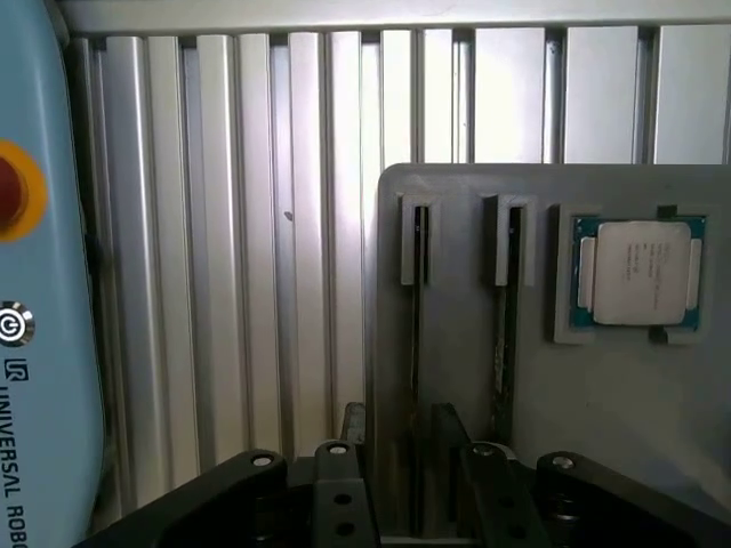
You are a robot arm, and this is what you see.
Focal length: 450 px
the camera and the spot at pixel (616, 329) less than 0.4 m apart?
Yes
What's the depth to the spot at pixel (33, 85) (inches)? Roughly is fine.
6 in
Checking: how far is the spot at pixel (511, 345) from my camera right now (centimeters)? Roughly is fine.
19 cm
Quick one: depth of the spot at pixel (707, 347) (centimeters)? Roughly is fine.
20 cm
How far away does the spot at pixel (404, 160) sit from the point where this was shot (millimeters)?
199 mm
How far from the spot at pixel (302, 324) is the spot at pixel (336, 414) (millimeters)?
46 mm
